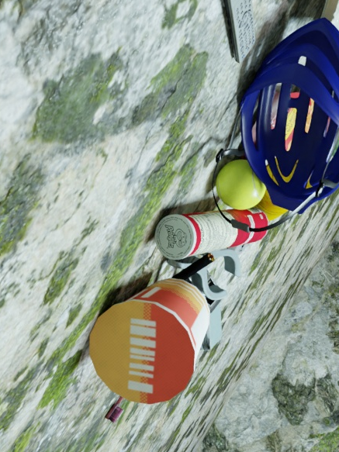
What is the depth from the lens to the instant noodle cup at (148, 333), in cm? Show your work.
Edge pixels: (157, 282), (156, 403)
Real span across the line of sight ≈ 14.6 cm
Span in the image = √((157 − 156)² + (403 − 282)²) = 121 px
Focal length ≈ 710 px
Depth = focal length × real span ÷ span in the image = 710 × 14.6 ÷ 121 = 85.7 cm
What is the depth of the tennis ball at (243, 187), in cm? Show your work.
Edge pixels: (225, 164), (255, 206)
Real span across the line of sight ≈ 6.8 cm
Span in the image = √((255 − 225)² + (206 − 164)²) = 52 px
Depth = focal length × real span ÷ span in the image = 710 × 6.8 ÷ 52 = 92.8 cm
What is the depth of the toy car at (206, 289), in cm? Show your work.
Edge pixels: (194, 273), (218, 308)
Real span across the line of sight ≈ 6.3 cm
Span in the image = √((218 − 194)² + (308 − 273)²) = 42 px
Depth = focal length × real span ÷ span in the image = 710 × 6.3 ÷ 42 = 106.5 cm
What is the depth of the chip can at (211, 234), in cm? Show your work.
Edge pixels: (154, 241), (266, 217)
Real span across the line of sight ≈ 14.5 cm
Span in the image = √((266 − 154)² + (241 − 217)²) = 115 px
Depth = focal length × real span ÷ span in the image = 710 × 14.5 ÷ 115 = 89.5 cm
